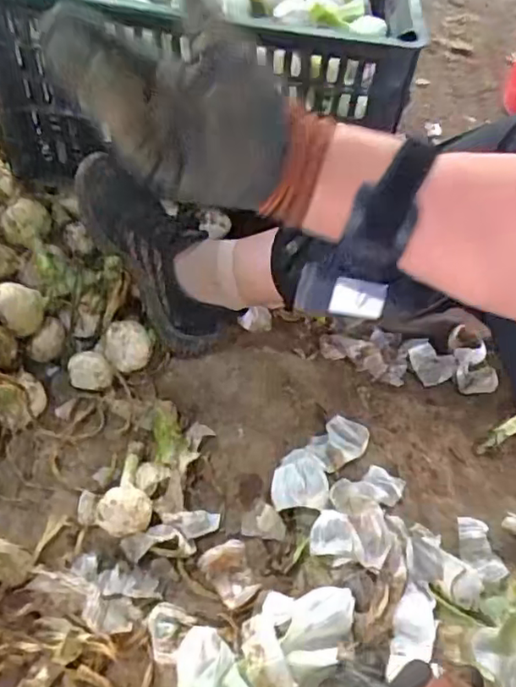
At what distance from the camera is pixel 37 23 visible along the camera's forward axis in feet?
1.866

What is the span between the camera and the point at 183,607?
0.522 m

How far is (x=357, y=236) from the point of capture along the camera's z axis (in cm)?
32.2

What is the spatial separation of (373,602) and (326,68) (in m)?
0.503

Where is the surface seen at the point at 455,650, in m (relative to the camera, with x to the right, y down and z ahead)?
(0.160, 0.247, 0.466)

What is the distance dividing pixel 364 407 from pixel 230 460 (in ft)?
0.537

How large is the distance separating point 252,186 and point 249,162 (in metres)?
0.013

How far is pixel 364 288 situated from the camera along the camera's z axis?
0.345 m

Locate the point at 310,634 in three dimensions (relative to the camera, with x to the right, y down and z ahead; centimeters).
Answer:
(4.3, 23.6, 47.7)

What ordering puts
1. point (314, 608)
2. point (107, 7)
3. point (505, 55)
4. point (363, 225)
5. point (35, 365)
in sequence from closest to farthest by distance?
1. point (363, 225)
2. point (314, 608)
3. point (107, 7)
4. point (35, 365)
5. point (505, 55)

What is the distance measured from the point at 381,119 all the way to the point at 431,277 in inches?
14.37

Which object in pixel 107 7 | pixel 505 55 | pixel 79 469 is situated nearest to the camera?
pixel 107 7

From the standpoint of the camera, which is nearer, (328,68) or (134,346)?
(328,68)

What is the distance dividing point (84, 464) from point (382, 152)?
16.70 inches

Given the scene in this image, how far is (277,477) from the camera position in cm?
56.5

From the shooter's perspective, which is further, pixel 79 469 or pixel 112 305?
pixel 112 305

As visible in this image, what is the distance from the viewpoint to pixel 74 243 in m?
0.709

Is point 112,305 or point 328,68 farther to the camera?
point 112,305

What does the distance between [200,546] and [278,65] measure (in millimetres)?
470

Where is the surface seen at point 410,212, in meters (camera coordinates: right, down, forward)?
(0.082, -0.070, 0.310)

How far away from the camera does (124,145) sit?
12.43 inches

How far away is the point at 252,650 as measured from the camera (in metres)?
0.473

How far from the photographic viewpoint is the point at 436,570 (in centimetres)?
53.2
